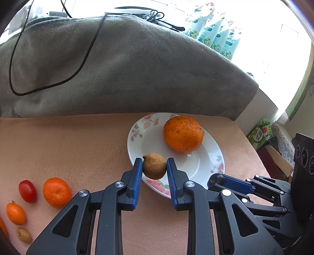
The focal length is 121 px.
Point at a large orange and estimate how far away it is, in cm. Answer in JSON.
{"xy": [183, 134], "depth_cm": 18.1}
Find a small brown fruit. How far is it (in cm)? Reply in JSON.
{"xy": [154, 165], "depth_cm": 11.2}
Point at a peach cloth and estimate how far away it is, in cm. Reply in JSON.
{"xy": [78, 147], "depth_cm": 16.8}
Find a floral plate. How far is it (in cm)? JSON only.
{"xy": [137, 145], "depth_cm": 18.4}
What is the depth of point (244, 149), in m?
0.299
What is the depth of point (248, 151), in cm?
29.8
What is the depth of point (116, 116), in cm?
22.9
